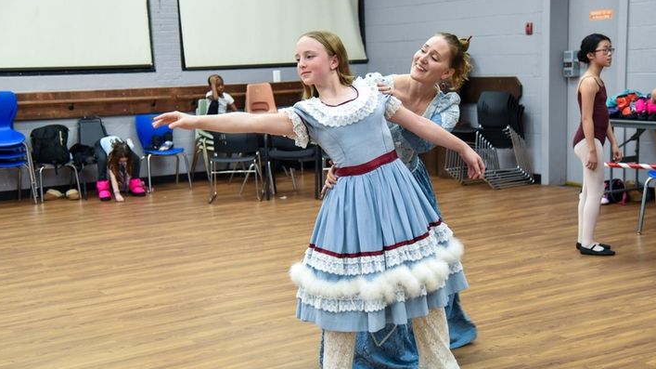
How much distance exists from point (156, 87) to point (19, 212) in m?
2.40

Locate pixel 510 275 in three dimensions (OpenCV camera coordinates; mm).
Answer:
(1106, 550, 4923)

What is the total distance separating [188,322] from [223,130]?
1.75 metres

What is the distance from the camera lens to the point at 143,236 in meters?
6.69

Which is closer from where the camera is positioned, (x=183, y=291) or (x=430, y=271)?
(x=430, y=271)

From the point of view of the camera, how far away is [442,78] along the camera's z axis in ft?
10.9

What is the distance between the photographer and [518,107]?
8790 millimetres

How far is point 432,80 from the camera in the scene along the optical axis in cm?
330

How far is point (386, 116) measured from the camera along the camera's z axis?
2.96 m

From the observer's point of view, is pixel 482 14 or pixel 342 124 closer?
pixel 342 124

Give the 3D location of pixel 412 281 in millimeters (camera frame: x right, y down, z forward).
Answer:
(286, 327, 2761)

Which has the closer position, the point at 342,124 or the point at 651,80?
the point at 342,124

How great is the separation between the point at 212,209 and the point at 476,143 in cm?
299

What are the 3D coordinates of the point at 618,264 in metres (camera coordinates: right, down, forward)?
(1.82, 0.50, 5.09)

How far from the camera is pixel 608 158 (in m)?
7.90

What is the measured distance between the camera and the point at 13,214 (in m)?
8.10

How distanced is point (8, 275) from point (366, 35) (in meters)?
6.83

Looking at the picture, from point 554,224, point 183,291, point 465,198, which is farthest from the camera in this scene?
point 465,198

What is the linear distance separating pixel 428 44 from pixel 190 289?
240 centimetres

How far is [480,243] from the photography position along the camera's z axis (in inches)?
231

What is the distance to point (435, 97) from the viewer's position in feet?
11.1

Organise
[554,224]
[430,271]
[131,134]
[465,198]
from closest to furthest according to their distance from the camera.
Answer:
[430,271]
[554,224]
[465,198]
[131,134]

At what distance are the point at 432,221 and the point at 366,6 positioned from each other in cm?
855
